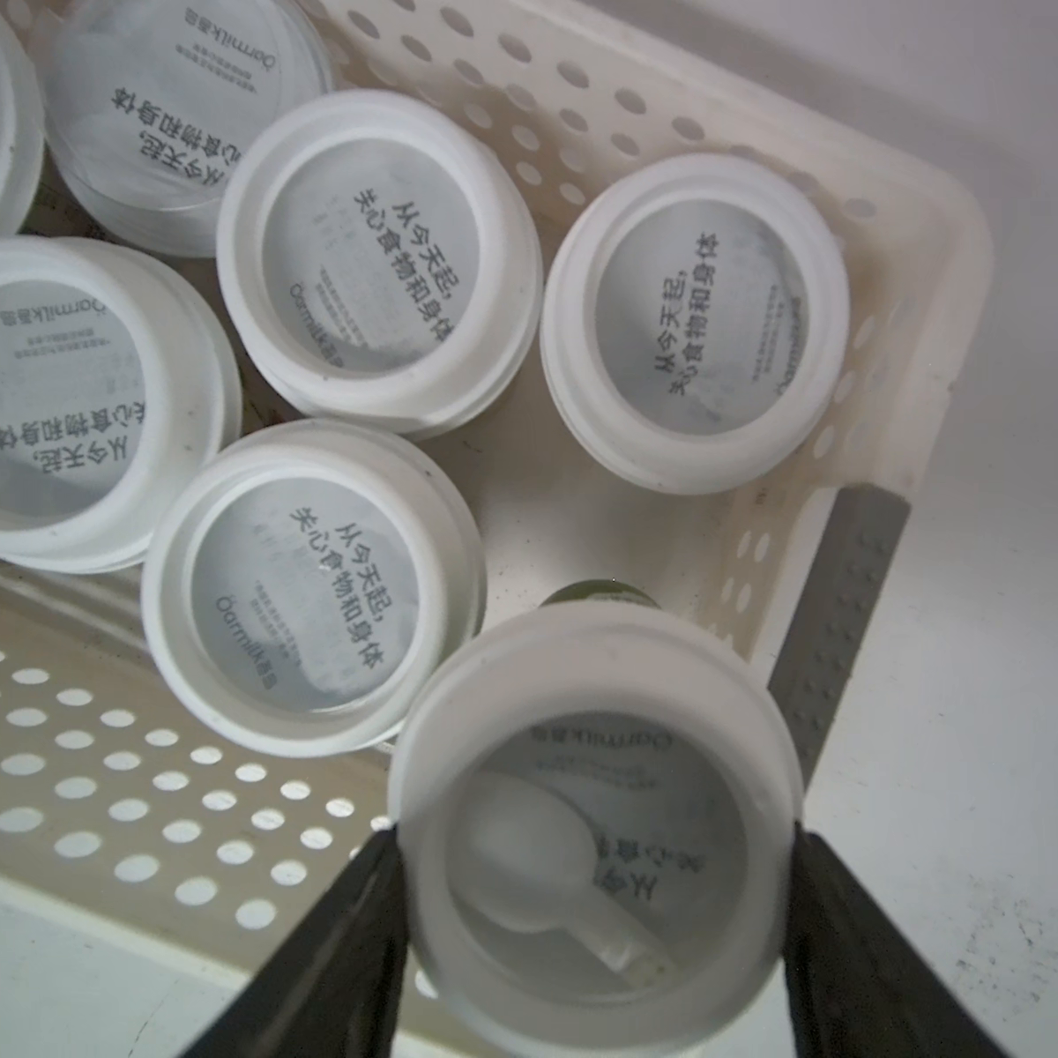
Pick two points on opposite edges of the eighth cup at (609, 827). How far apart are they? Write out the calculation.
Real size ~ 5.7 cm
Endpoints: (396, 827), (795, 827)
Apparent size = 795 - 396 = 399 px
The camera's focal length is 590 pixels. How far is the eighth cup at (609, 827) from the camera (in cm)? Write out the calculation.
Depth = focal length * real size / apparent size = 590 * 5.7 / 399 = 8.4 cm
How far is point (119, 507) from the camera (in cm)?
13.0
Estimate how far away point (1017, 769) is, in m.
0.217
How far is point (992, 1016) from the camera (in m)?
0.218
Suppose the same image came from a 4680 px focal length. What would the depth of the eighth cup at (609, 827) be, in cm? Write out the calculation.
Depth = focal length * real size / apparent size = 4680 * 5.7 / 399 = 66.9 cm
